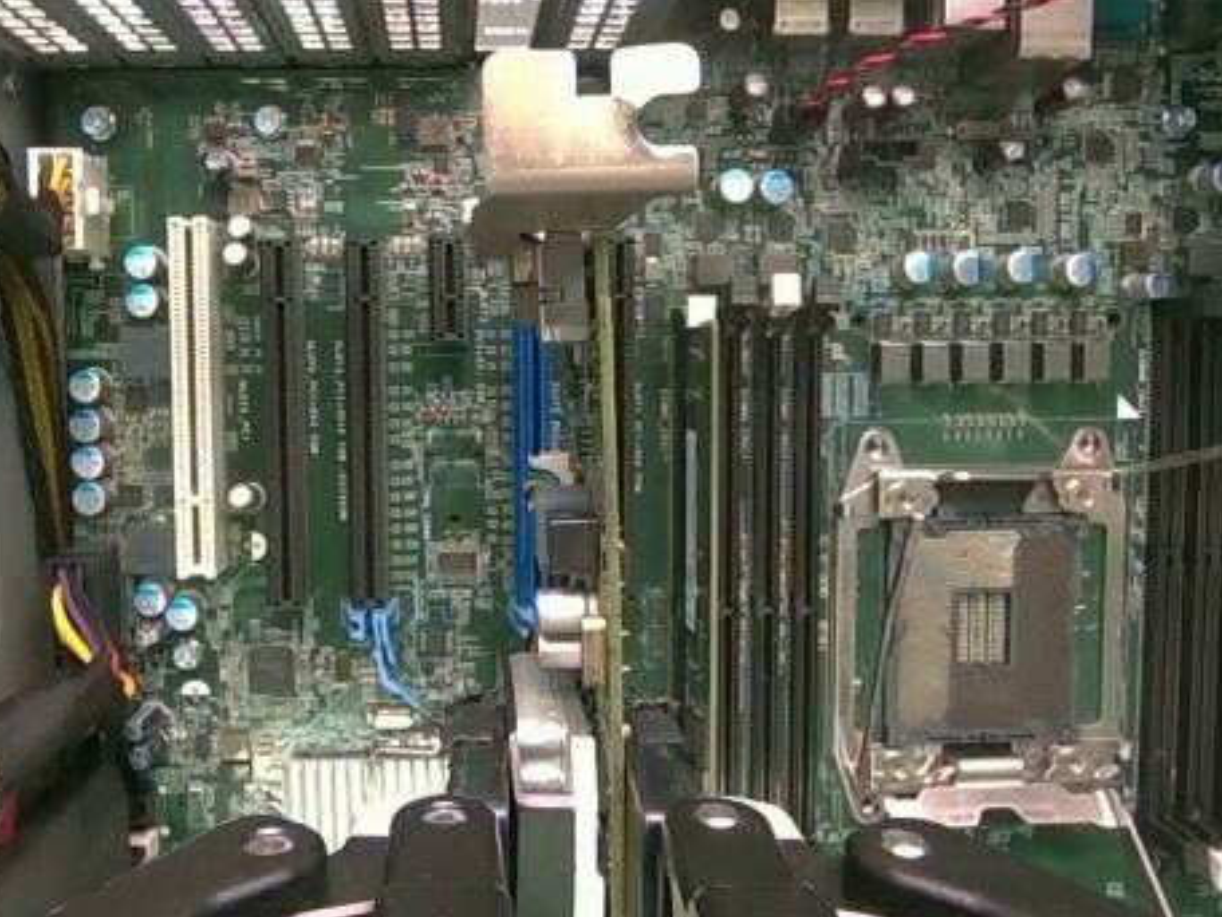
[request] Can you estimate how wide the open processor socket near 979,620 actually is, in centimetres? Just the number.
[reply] 7.7
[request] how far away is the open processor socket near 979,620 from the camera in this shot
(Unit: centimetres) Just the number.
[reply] 27.0
